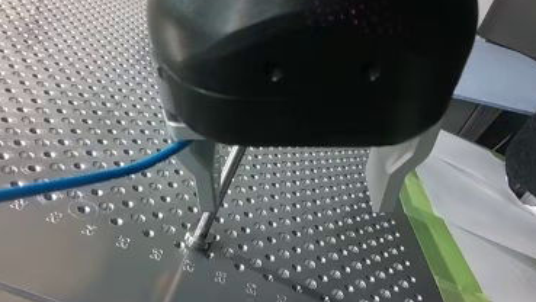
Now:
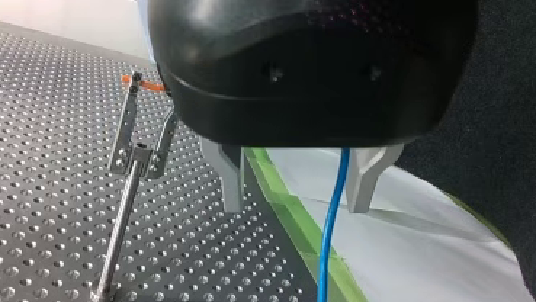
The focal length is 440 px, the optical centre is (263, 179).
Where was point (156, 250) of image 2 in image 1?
[266, 219]
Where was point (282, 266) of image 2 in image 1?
[409, 283]
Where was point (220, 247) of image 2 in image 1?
[337, 239]
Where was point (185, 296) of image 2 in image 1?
[285, 273]
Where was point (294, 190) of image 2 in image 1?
[440, 212]
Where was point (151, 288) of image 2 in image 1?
[251, 252]
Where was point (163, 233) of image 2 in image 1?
[279, 206]
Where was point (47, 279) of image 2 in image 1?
[149, 208]
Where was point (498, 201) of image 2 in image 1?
out of view
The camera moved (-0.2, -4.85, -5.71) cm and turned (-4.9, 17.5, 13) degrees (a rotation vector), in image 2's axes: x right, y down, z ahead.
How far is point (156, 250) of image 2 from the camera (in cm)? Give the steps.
Same point in image 1: (266, 219)
Lens distortion: small
With the camera's turn undone = (266, 219) rotated by (4.9, -17.5, -13) degrees = (134, 196)
Shift in y = 196 − 250 = -54 px
Pixels from centre = 196 − 179 = 17 px
Depth = (focal length × move down − pixels from centre × move ahead) / shift = (440 × (-4.85) − 17 × (-5.71)) / (-54) = (-2134 − (-97.07)) / (-54) = -2036.93 / (-54) = 37.7 cm
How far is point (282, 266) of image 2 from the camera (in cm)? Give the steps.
Same point in image 1: (409, 283)
Lens distortion: small
With the camera's turn undone = (409, 283) rotated by (4.9, -17.5, -13) degrees = (283, 221)
Shift in y = 221 − 266 = -45 px
Pixels from centre = 221 − 179 = 42 px
Depth = (focal length × move down − pixels from centre × move ahead) / shift = (440 × (-4.85) − 42 × (-5.71)) / (-45) = (-2134 − (-239.82)) / (-45) = -1894.18 / (-45) = 42.1 cm
